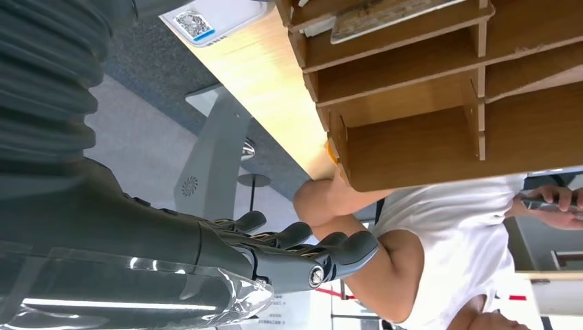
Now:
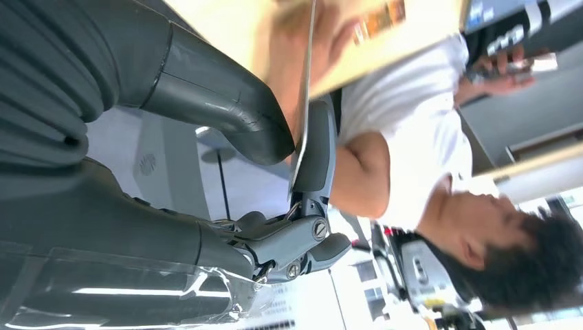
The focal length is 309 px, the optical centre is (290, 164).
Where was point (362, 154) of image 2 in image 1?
[396, 253]
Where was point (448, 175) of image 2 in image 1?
[480, 298]
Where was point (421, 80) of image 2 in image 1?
[473, 194]
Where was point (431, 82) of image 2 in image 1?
[483, 199]
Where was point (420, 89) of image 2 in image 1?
[470, 203]
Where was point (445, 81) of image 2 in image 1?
[499, 200]
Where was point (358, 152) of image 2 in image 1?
[392, 250]
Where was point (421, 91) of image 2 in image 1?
[470, 205]
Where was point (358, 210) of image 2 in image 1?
[379, 310]
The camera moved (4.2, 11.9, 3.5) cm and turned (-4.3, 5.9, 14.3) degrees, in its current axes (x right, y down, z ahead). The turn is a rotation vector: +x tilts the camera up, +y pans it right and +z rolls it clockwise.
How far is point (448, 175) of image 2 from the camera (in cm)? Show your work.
Same point in image 1: (480, 298)
Lens distortion: small
Corrected for the turn = (480, 298) rotated by (4.3, -5.9, -14.3) degrees = (457, 222)
Shift in y = 222 − 175 = 47 px
Pixels from centre = 222 − 164 = 58 px
Depth = (focal length × move down − pixels from centre × move ahead) / shift = (309 × 11.9 − 58 × 3.5) / 47 = (3677.1 − 203) / 47 = 3474.1 / 47 = 73.9 cm
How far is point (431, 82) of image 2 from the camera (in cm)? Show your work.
Same point in image 1: (483, 199)
Lens distortion: small
Corrected for the turn = (483, 199) rotated by (4.3, -5.9, -14.3) degrees = (441, 132)
Shift in y = 132 − 82 = 50 px
Pixels from centre = 132 − 164 = -32 px
Depth = (focal length × move down − pixels from centre × move ahead) / shift = (309 × 11.9 − (-32) × 3.5) / 50 = (3677.1 − (-112)) / 50 = 3789.1 / 50 = 75.8 cm
